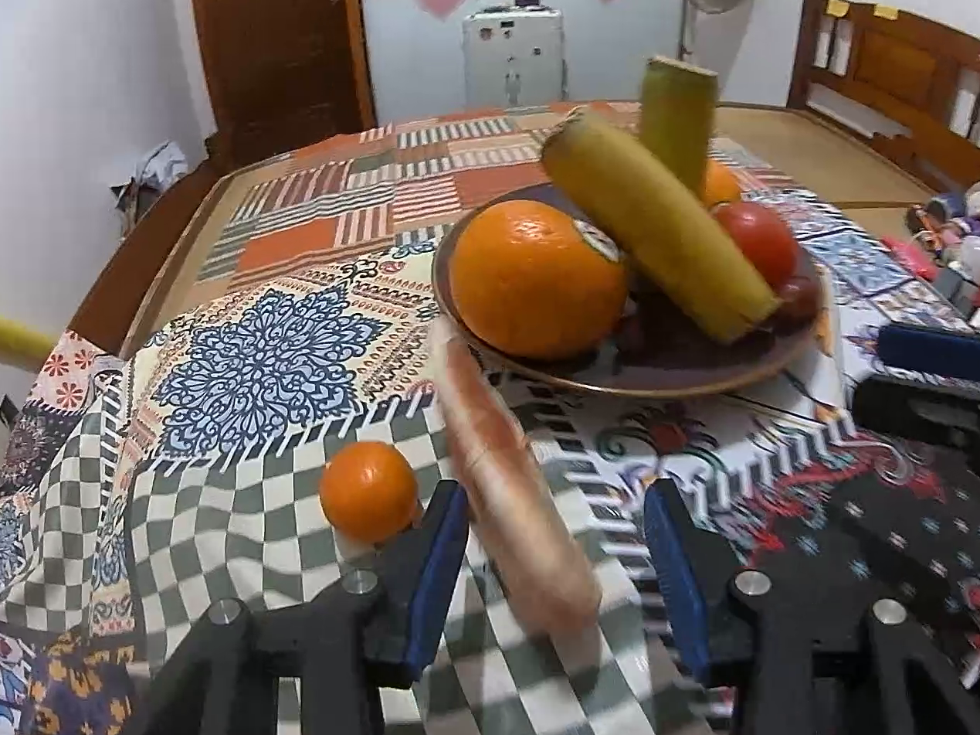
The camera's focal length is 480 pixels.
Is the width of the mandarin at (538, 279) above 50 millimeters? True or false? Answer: True
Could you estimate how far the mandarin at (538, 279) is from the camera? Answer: About 151 millimeters
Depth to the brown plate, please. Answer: About 185 millimeters
